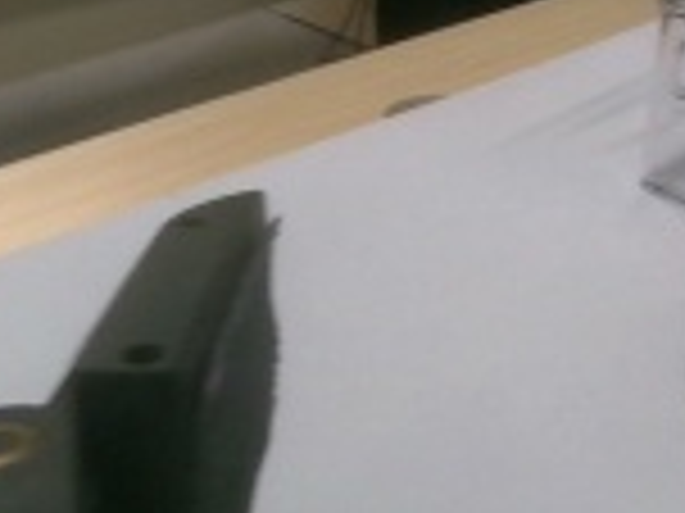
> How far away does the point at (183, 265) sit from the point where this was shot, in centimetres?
Approximately 8.9 cm.
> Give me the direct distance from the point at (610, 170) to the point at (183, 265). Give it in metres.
Approximately 0.313 m.
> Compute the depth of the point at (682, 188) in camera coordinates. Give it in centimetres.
Approximately 35.6 cm.
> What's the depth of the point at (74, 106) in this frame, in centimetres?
Approximately 168.5 cm.
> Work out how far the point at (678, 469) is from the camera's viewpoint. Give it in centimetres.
Approximately 25.0 cm.
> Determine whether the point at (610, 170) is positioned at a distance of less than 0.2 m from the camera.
No.
